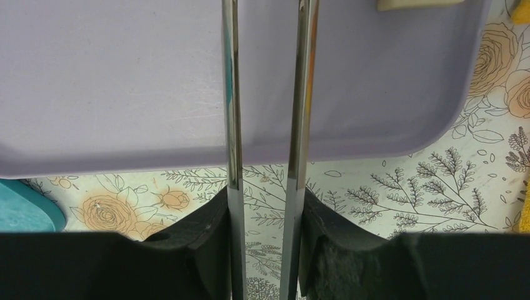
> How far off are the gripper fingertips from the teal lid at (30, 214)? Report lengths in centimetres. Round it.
18 centimetres.
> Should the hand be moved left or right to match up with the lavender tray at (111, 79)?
Left.
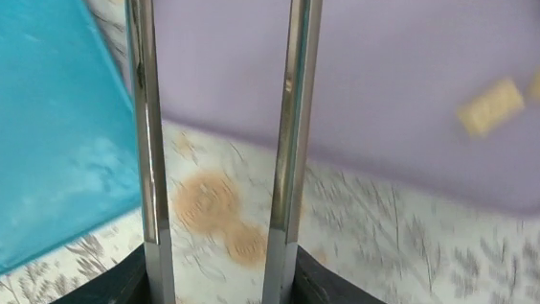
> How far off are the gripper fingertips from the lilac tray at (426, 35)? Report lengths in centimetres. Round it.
21 centimetres.
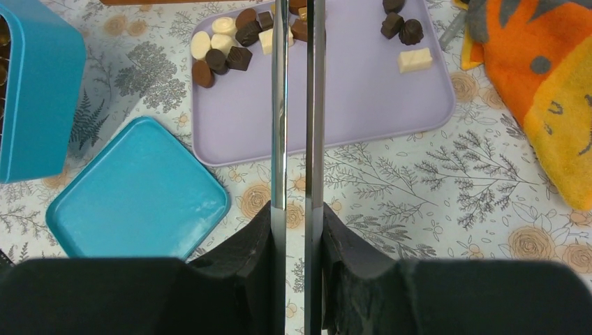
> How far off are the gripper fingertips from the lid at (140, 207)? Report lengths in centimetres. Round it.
29 centimetres.
